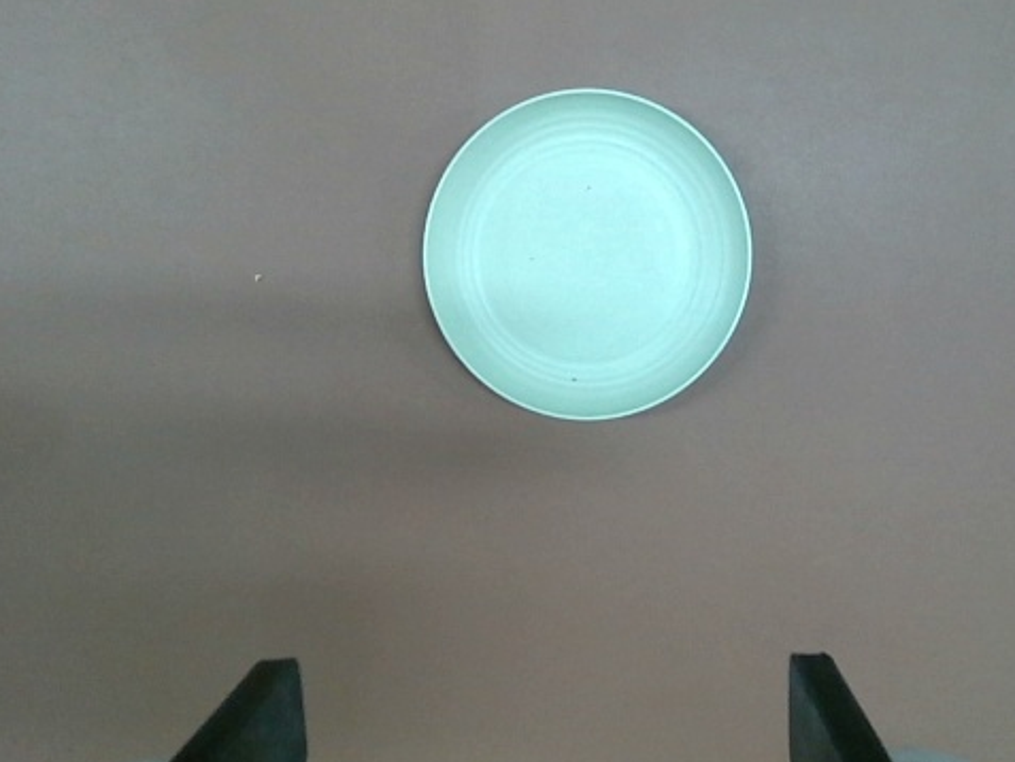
Grasp planning: width of the green plate?
a: 5 inches
b: 9 inches
b
